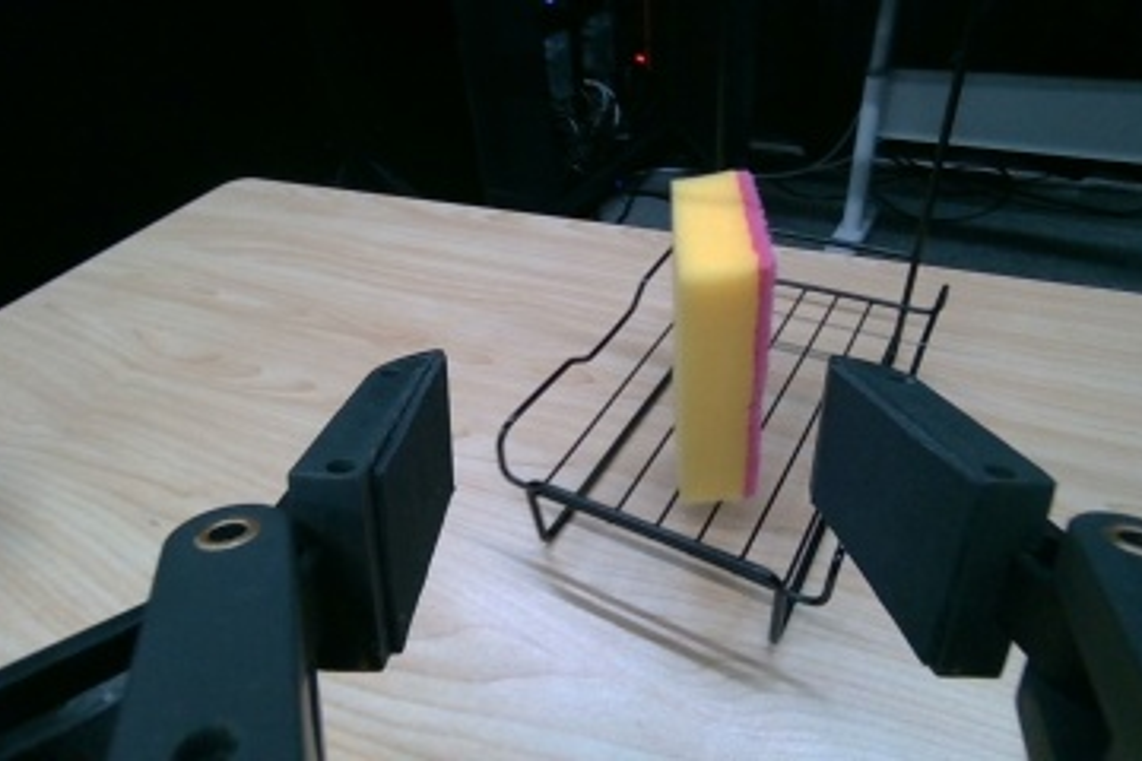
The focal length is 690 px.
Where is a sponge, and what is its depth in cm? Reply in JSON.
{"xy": [724, 261], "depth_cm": 21.0}
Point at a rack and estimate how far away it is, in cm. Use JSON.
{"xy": [604, 480], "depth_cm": 33.9}
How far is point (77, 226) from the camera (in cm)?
103.5
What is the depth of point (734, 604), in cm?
28.0
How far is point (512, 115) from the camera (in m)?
1.405
